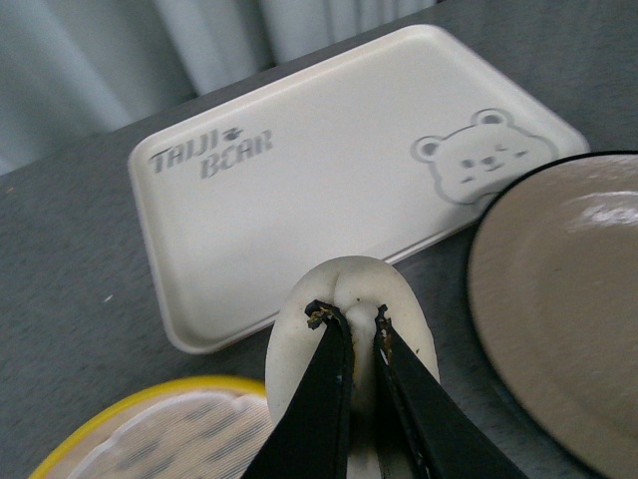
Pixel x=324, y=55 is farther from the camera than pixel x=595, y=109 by 12.1 centimetres.
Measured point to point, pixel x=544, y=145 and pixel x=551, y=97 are 6.9 centimetres apart.
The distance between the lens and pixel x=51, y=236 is 39.4 centimetres.
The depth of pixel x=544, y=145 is 35.2 centimetres.
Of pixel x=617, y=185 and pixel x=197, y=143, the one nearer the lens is pixel x=617, y=185.
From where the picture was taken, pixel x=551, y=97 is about 38.5 centimetres away.
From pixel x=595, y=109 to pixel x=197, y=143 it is 39.6 centimetres.
